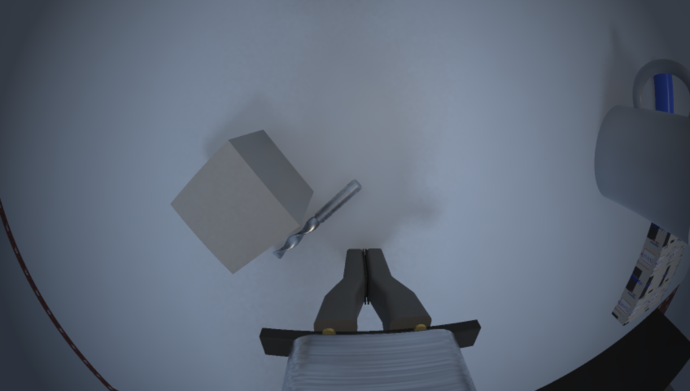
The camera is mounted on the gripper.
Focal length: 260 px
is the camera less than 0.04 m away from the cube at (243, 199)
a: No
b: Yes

a

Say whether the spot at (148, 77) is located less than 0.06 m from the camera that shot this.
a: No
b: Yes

a

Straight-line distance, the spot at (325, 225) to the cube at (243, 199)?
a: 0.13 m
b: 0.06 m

b

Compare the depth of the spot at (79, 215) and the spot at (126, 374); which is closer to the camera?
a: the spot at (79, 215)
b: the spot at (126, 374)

a

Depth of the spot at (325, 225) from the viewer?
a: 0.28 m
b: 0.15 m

b

